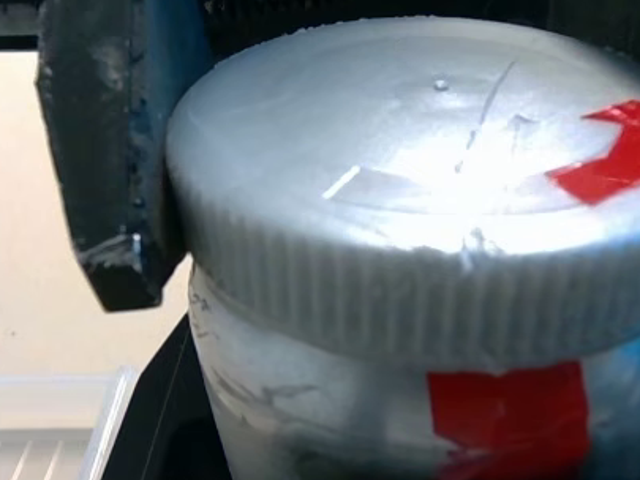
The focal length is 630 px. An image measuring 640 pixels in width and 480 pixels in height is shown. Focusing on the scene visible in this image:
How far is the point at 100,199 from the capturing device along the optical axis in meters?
0.064

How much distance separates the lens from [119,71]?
0.234ft

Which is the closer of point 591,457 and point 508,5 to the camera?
point 591,457

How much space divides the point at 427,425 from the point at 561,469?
0.016 meters

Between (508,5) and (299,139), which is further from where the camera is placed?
(508,5)

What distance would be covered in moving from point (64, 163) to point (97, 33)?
1.8 cm

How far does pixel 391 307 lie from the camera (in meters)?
0.052

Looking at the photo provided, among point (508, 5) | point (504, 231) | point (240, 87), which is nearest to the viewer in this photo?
point (504, 231)

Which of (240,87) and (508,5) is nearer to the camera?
(240,87)

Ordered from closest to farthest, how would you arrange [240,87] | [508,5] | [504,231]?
[504,231] → [240,87] → [508,5]

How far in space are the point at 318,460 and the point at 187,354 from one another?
0.109ft

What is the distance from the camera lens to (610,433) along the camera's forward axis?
2.44 inches

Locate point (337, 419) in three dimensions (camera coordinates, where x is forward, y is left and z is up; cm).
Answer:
(6.1, -0.2, -1.7)

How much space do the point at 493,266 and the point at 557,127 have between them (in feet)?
0.071

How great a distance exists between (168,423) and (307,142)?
0.042 meters

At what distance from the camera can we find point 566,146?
0.059m

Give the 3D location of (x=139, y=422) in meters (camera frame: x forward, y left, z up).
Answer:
(0.082, 0.023, -0.024)

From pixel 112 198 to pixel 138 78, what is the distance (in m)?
0.016

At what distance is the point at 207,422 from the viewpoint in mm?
82

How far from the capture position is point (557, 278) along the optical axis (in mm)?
49

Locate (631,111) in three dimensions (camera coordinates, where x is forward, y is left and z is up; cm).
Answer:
(6.4, -3.4, 1.4)

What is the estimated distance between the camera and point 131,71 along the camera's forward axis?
0.072m

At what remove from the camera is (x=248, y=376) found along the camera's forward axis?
0.065 m
